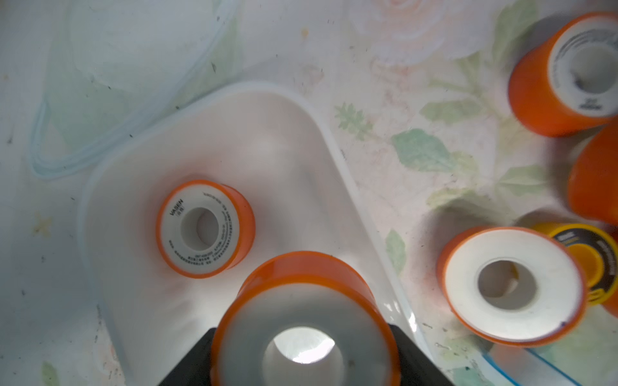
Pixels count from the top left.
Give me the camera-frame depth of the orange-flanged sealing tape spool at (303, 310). 6.7 centimeters
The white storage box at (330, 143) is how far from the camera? 11.6 centimeters
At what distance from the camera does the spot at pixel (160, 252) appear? 16.1 centimeters
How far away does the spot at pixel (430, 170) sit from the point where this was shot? 17.5 centimeters
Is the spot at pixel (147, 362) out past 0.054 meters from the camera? yep
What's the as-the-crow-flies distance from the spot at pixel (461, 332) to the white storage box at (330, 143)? 17.6 centimeters
